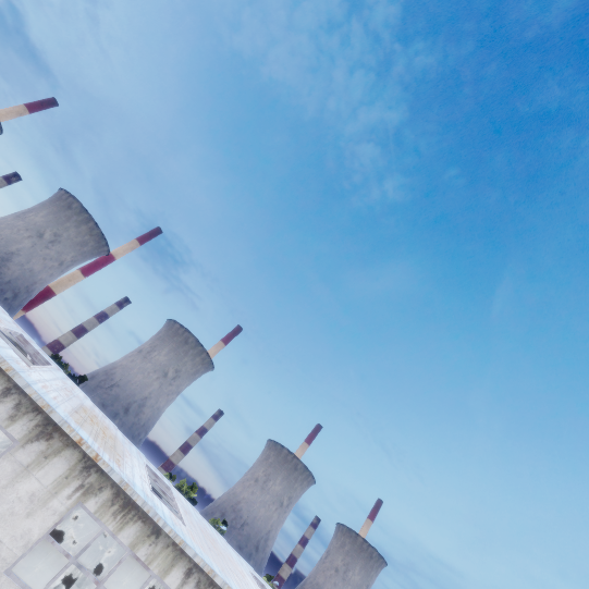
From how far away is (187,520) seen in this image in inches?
572

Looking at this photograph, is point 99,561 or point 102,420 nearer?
point 102,420

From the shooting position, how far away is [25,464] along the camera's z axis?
10249 millimetres

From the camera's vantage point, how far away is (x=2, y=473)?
9980 millimetres

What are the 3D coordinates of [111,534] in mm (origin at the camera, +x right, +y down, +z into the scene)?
(-5526, 7323, 10836)

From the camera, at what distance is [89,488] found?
10805mm

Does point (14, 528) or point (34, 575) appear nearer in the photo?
point (14, 528)

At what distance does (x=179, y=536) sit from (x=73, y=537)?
17.3m

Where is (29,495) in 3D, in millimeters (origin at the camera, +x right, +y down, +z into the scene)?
(-7390, 5687, 10128)

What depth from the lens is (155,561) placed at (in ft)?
36.5

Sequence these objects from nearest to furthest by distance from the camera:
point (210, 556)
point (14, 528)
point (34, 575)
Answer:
1. point (14, 528)
2. point (210, 556)
3. point (34, 575)

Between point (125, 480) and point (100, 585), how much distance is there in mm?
2842

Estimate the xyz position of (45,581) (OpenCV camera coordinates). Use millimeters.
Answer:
(-14958, 17409, 21658)

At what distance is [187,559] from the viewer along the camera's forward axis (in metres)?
11.6

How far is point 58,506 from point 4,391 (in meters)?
3.66

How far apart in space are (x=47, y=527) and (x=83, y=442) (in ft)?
7.63

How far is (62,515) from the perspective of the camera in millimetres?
10356

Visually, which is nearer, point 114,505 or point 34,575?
point 114,505

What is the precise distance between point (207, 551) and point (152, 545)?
2700 mm

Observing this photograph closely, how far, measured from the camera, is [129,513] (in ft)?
36.5

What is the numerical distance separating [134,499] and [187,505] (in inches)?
324

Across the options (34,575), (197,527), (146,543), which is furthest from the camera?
(34,575)

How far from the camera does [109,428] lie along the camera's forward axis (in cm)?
1621
